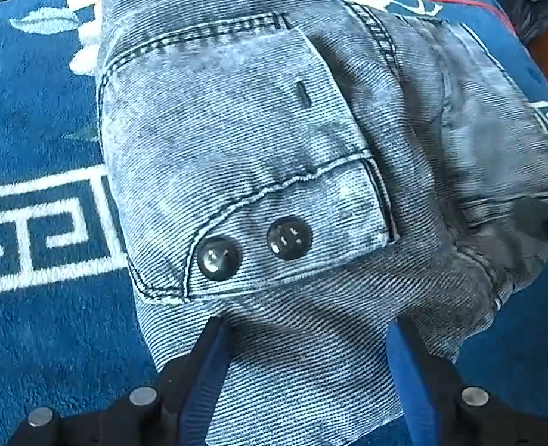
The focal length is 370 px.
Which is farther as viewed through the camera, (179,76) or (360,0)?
(360,0)

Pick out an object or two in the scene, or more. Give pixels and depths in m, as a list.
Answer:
- grey denim pants (265, 154): 0.124 m

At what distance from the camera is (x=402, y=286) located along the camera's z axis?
0.12 m

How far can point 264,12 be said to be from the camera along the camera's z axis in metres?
0.15

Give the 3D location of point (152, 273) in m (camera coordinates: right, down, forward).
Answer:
(-0.043, 0.017, 0.123)

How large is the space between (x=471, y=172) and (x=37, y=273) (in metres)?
0.22

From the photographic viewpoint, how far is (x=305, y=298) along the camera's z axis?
119 millimetres

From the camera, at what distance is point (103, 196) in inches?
7.17

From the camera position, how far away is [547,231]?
0.447ft

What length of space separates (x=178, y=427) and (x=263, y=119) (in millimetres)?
101

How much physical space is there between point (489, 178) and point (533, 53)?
1.55 meters

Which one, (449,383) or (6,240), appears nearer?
(449,383)

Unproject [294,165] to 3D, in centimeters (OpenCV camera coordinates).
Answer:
(0.7, -2.0, 12.4)

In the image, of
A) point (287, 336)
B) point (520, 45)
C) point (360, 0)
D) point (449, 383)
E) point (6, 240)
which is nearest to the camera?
point (449, 383)

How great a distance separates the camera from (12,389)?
123 mm

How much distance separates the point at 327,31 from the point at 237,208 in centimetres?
9.3

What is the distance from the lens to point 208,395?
90mm

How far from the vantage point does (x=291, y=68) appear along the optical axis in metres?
0.13
